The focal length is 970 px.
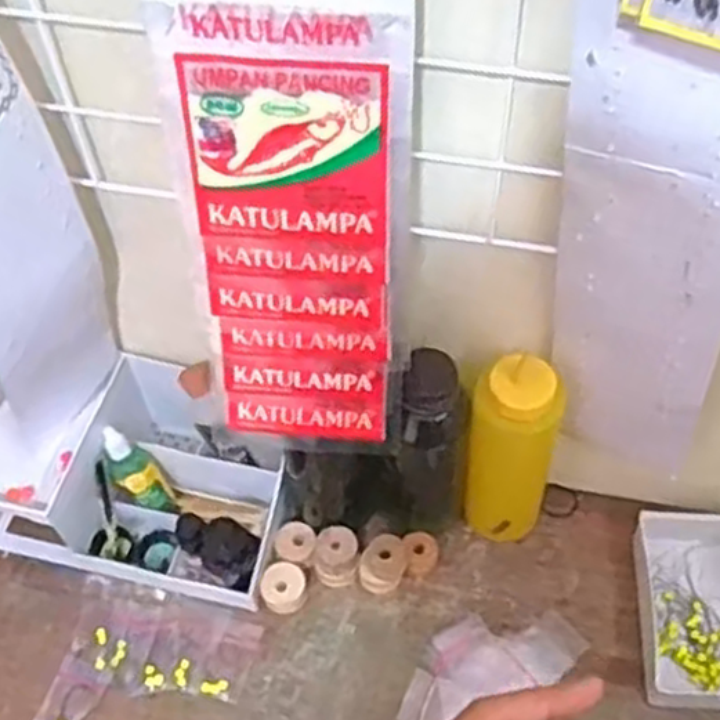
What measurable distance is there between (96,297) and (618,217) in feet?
1.145

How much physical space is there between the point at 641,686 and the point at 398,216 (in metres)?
0.393

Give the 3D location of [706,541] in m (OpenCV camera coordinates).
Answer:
(0.267, 0.139, 0.731)

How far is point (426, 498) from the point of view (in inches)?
27.70

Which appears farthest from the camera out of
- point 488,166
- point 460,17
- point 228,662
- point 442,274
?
point 228,662

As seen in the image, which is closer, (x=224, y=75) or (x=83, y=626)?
(x=224, y=75)

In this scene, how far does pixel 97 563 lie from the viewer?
0.739m

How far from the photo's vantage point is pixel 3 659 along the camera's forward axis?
0.714 meters

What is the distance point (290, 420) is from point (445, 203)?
170 millimetres

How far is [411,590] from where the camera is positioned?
0.727m

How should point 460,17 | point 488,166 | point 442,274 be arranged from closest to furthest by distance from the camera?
1. point 460,17
2. point 488,166
3. point 442,274

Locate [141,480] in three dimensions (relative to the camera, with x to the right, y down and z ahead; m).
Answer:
(-0.165, 0.091, 0.737)

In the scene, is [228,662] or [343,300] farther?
[228,662]

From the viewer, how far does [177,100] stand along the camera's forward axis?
47.4 cm

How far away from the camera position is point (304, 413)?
0.609 meters

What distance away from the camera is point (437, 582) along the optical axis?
0.730 m

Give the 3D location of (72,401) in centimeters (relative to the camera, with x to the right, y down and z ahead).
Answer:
(-21.0, 3.1, 71.4)

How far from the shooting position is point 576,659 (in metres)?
0.691

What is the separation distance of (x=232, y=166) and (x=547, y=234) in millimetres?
175

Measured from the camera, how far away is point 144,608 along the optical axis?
2.387 feet

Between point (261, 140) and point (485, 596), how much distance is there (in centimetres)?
40.2

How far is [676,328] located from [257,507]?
363 mm

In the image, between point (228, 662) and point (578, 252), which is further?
point (228, 662)
